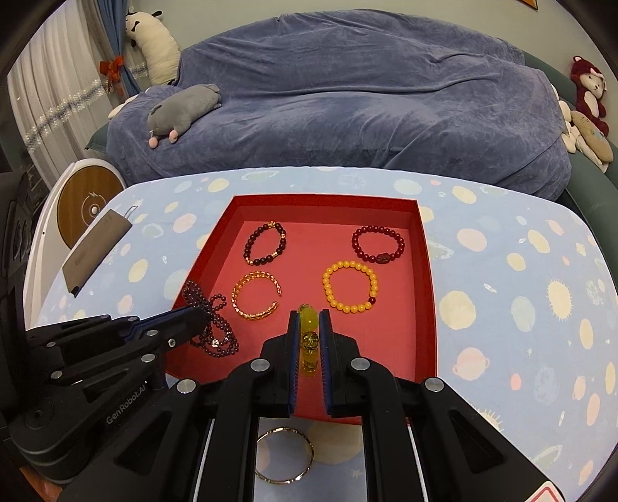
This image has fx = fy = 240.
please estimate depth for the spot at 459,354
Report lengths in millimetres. 194 mm.
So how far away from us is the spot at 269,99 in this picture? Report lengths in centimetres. 98.9 cm.
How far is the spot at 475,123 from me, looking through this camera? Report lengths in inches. 24.7 in.
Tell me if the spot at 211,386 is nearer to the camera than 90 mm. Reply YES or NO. YES.
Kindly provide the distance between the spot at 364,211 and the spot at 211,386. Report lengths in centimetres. 26.7 cm.
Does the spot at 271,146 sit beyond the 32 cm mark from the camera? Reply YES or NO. YES.
